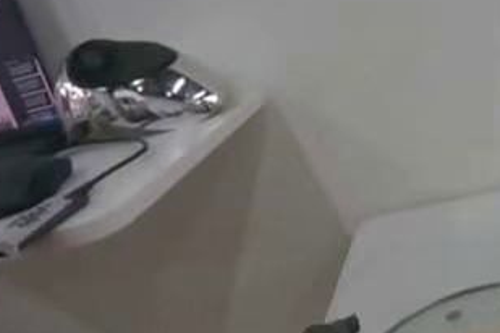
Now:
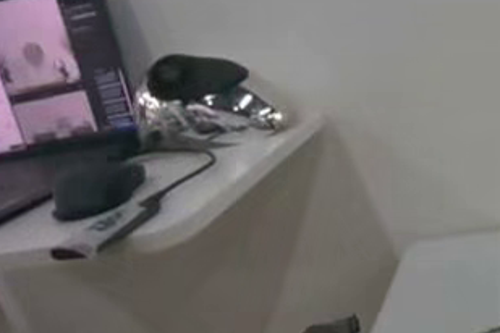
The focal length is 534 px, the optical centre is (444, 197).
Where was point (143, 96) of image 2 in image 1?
[64, 86]
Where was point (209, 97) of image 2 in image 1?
[138, 83]
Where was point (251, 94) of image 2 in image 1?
[184, 77]
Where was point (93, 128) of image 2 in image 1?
[12, 124]
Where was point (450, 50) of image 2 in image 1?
[387, 20]
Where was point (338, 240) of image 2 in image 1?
[289, 222]
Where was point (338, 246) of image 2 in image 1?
[290, 229]
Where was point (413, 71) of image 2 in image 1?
[351, 44]
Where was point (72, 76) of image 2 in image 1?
out of view
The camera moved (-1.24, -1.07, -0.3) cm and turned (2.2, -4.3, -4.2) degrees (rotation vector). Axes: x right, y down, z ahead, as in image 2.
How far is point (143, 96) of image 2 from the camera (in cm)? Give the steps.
Match in image 1: (64, 86)
Lens distortion: too large to triangulate
Estimated depth ≈ 63.9 cm
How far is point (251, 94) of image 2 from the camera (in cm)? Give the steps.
Match in image 1: (184, 77)
Lens distortion: small
With the camera's turn undone = (184, 77) rotated by (-2.2, 4.3, 4.2) degrees = (242, 85)
Parallax in x = 242 − 251 = -9 px, too small to triangulate
Estimated depth ≈ 63.1 cm
